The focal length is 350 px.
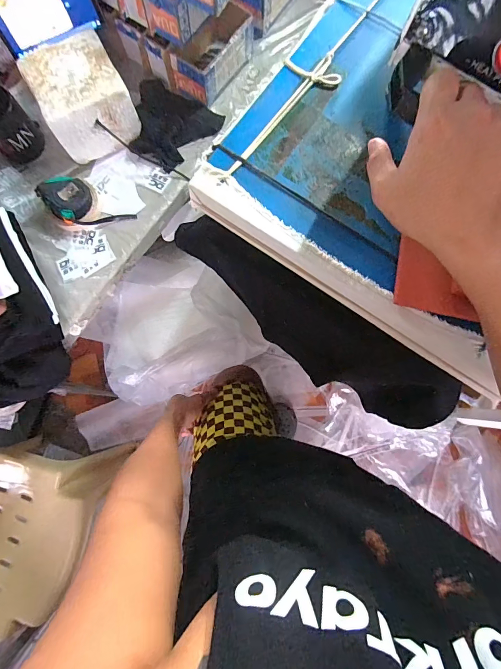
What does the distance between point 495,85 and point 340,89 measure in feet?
0.601

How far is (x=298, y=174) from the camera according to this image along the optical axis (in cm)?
37.9

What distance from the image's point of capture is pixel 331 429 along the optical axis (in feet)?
4.179

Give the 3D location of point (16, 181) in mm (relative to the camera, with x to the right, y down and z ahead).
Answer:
(-437, -285, 653)

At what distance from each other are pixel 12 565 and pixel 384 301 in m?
1.097

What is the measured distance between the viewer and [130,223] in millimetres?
640

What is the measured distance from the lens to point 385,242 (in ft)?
1.184

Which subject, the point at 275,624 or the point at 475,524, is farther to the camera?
the point at 475,524

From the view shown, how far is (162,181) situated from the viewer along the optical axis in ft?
2.137

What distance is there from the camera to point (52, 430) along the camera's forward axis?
51.53 inches

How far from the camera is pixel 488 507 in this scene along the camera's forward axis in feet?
3.899

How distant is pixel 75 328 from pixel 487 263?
602 mm

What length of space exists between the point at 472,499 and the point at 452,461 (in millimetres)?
136

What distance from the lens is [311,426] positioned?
1282 mm

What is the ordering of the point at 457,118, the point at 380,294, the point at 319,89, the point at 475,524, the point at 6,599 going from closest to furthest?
the point at 457,118 → the point at 380,294 → the point at 319,89 → the point at 6,599 → the point at 475,524

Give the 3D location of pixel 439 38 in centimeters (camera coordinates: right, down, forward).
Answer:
(13.8, -21.7, 25.7)

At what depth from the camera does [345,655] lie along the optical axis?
0.173m

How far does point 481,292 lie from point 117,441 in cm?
129.0

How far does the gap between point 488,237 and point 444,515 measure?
135.7 centimetres

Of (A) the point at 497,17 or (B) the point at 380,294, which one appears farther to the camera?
(B) the point at 380,294

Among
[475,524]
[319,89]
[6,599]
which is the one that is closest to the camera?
[319,89]

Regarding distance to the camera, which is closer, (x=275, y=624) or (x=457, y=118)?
(x=275, y=624)

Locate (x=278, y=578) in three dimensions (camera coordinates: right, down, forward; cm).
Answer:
(1.7, 15.2, 21.8)
